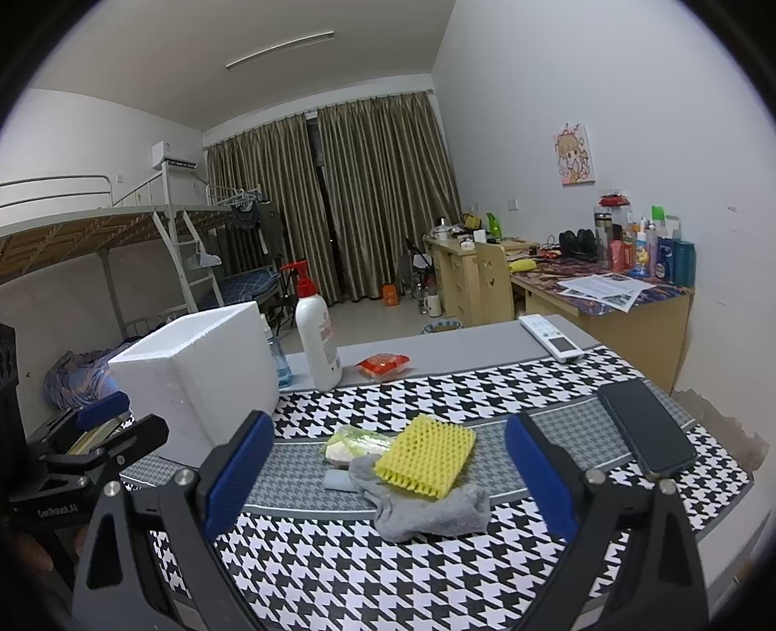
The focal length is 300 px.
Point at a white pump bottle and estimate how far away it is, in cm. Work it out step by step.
Position in the image: (316, 335)
Edge pixels: (297, 262), (332, 387)
Apparent size = √((332 − 297)² + (387 − 262)²) = 130 px
Actual size ≈ 19.2 cm
Depth = focal length × actual size ÷ apparent size = 300 × 19.2 ÷ 130 = 44.3 cm
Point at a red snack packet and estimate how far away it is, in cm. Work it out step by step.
Position in the image: (383, 364)
Edge pixels: (362, 373), (404, 355)
Apparent size = √((404 − 362)² + (373 − 355)²) = 46 px
Actual size ≈ 7.1 cm
Depth = focal length × actual size ÷ apparent size = 300 × 7.1 ÷ 46 = 46.3 cm
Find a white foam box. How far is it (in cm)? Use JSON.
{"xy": [194, 379], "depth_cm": 25.0}
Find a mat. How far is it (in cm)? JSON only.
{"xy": [388, 573], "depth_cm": 16.6}
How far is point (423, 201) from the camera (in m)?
3.46
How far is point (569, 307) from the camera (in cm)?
62.6
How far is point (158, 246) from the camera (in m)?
2.38
